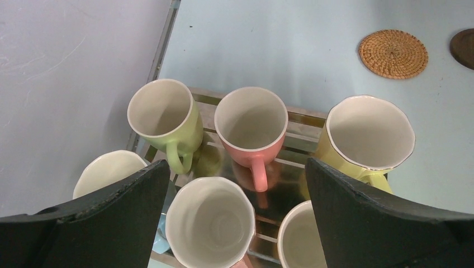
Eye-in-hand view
From this vantage point, how far off is the salmon pink cup near (251, 125)? Use metres. Use a full sentence.

Along the camera's viewing axis, the salmon pink cup near (251, 125) is 0.340 m out.

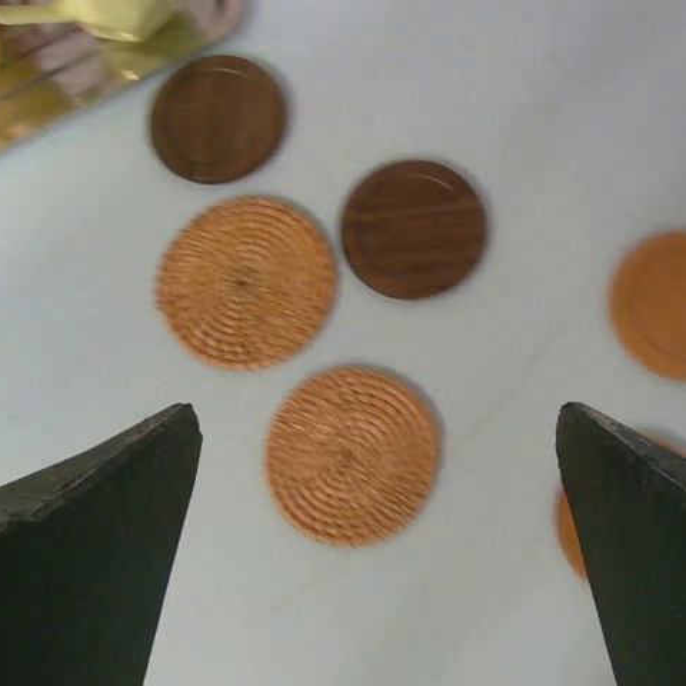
From this vantage point, how far off is the woven coaster? Use metres. Use a full sentence.

Along the camera's viewing axis, the woven coaster is 0.351 m out.

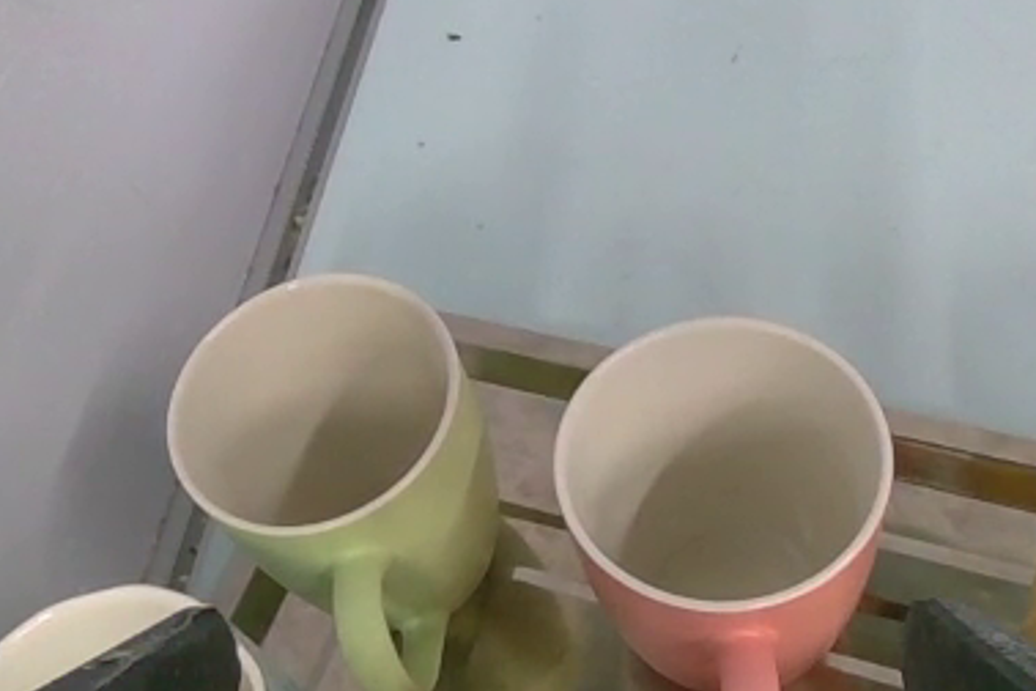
From this vantage point, how far off is the pale green cup near (322, 412)? Use metres. Use a full sentence.

Along the camera's viewing axis, the pale green cup near (322, 412) is 0.370 m out.

